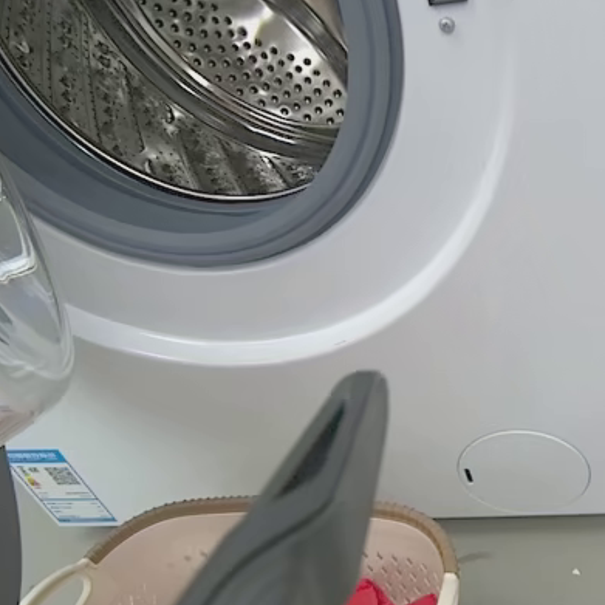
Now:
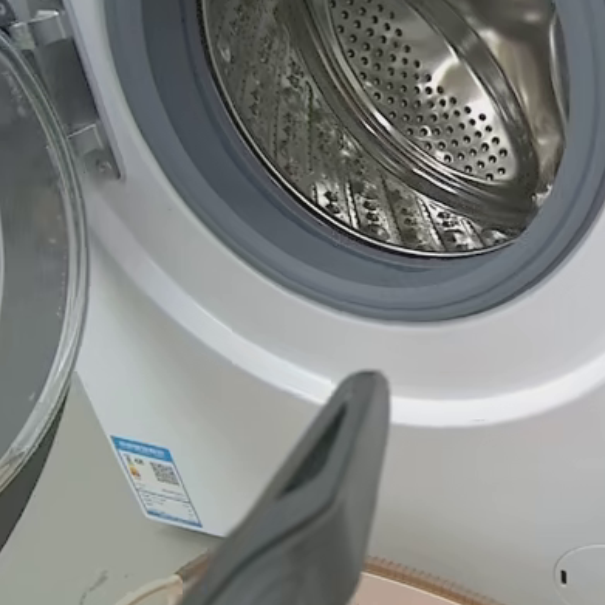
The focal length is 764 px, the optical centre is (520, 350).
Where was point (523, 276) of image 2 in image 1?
[346, 189]
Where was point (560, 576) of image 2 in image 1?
[465, 475]
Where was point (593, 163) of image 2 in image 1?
[377, 60]
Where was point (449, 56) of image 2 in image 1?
[260, 8]
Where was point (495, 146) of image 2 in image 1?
[328, 88]
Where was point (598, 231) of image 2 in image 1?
[402, 127]
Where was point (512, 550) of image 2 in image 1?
[415, 462]
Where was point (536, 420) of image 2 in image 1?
[397, 327]
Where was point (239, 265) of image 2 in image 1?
[73, 243]
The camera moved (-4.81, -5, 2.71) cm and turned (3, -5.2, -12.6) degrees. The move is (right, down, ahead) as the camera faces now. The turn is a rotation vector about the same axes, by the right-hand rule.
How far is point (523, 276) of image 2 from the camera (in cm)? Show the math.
In image 1: (346, 189)
Lens distortion: small
Without the rotation = (346, 189) rotated by (-3, 5.2, 12.6) degrees = (452, 206)
Shift in x = 452 − 523 = -71 px
Pixels from centre = 452 − 520 = -68 px
Depth = (focal length × move right − pixels from centre × move ahead) ÷ shift = (764 × (-4.81) − (-68) × 2.71) ÷ (-71) = (-3674.84 − (-184.28)) ÷ (-71) = -3490.56 ÷ (-71) = 49.2 cm
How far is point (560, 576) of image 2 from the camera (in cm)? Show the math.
In image 1: (465, 475)
Lens distortion: small
Without the rotation = (465, 475) rotated by (-3, 5.2, 12.6) degrees = (503, 508)
Shift in y = 508 − 576 = -68 px
Pixels from centre = 508 − 350 = 158 px
Depth = (focal length × move down − pixels from centre × move ahead) ÷ shift = (764 × (-5) − 158 × 2.71) ÷ (-68) = (-3820 − 428.18) ÷ (-68) = -4248.18 ÷ (-68) = 62.5 cm
